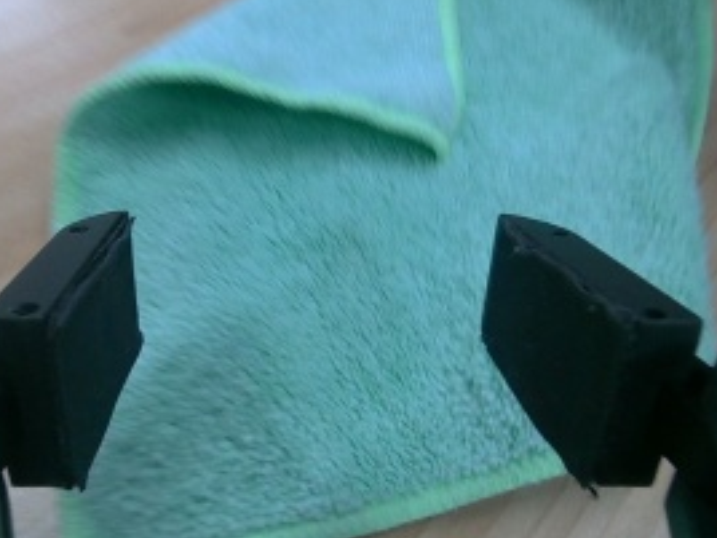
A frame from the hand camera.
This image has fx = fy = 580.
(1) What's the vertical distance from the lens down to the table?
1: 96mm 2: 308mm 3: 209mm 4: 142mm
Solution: 4
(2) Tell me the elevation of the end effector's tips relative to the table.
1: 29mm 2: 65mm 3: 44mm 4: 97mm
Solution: 3
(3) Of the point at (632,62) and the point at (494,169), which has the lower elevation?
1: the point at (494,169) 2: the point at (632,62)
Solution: 1
